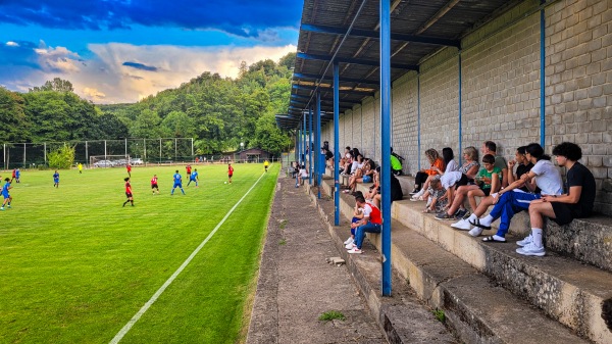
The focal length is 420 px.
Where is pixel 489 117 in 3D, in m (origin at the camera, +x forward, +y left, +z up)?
(8.05, -3.49, 1.03)

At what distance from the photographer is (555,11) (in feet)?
19.1

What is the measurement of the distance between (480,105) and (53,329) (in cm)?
812

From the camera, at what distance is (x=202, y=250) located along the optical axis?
9766 mm

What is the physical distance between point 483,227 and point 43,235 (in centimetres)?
1210

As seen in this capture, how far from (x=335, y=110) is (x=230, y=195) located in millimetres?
13127

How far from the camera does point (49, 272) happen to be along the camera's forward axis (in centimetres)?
831

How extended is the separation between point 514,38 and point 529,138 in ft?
5.63

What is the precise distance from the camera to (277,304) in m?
5.75

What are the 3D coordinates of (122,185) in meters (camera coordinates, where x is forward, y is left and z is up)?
(29.44, 12.77, -0.92)

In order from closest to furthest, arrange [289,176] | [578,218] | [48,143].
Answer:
[578,218] < [289,176] < [48,143]

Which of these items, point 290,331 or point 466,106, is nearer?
point 290,331

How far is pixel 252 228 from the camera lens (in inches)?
494

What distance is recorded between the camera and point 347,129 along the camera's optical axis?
79.8 feet

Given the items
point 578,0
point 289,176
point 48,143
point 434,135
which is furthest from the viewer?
point 48,143

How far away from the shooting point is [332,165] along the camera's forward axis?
22625 millimetres

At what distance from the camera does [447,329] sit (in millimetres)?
4148

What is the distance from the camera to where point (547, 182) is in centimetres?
493

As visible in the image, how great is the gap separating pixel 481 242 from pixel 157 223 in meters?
11.2

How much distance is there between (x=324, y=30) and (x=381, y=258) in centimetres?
546

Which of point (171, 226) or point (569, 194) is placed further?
point (171, 226)

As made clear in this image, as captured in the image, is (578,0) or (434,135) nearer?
(578,0)

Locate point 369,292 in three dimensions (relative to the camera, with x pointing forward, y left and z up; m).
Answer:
(5.39, -0.81, -1.54)
